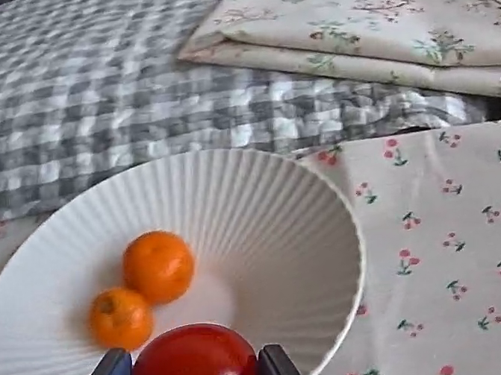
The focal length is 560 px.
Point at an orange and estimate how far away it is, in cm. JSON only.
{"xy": [159, 263], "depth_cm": 30.8}
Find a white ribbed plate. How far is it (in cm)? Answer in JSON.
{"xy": [271, 236], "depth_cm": 31.9}
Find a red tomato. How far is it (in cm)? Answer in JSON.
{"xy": [196, 374], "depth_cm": 12.6}
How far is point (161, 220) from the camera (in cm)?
36.1
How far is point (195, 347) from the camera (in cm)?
13.1
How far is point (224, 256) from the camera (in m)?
0.335
